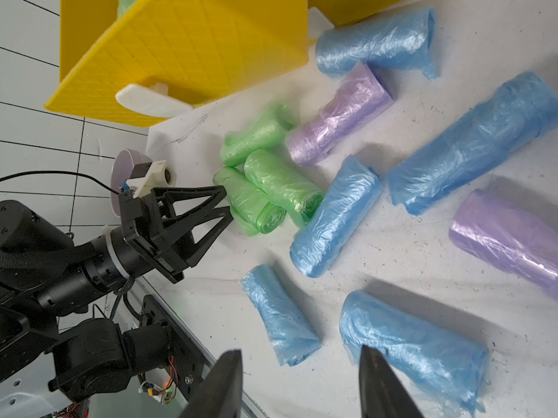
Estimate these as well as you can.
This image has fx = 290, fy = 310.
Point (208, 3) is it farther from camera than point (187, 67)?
no

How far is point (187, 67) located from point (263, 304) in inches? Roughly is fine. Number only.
9

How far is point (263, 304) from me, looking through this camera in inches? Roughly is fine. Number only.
12

